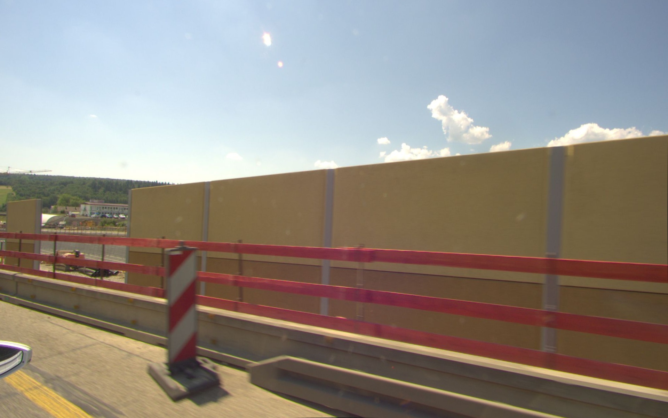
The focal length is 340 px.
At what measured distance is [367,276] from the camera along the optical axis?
26.8 ft

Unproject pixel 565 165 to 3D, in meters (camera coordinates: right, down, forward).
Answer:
(4.24, -0.88, 6.26)

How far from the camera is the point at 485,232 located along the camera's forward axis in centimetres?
694

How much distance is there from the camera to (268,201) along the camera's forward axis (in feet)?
33.3

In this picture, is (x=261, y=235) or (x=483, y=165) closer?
(x=483, y=165)

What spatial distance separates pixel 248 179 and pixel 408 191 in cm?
521

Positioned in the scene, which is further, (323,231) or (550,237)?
(323,231)

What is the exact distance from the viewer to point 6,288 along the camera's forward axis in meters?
6.56

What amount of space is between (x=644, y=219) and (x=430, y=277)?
3730mm

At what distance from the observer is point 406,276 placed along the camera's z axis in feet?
25.5

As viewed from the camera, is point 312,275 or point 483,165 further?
point 312,275

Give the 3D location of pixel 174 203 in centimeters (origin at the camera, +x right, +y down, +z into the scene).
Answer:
(-591, -42, 1264)

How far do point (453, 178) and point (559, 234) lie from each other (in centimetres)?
218

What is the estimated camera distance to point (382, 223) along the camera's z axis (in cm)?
815

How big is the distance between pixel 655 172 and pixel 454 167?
10.5ft

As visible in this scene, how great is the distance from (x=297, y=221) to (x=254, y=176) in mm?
2129

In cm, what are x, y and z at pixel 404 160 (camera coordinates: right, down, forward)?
(165, -124, 805)

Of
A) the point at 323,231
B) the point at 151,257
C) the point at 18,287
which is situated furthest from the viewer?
the point at 151,257

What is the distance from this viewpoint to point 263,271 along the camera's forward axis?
10.1 metres

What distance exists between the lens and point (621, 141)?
19.2 feet

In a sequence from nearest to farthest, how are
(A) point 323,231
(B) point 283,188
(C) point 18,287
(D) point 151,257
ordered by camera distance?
(C) point 18,287
(A) point 323,231
(B) point 283,188
(D) point 151,257

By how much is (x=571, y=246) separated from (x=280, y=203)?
274 inches

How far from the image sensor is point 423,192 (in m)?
7.63
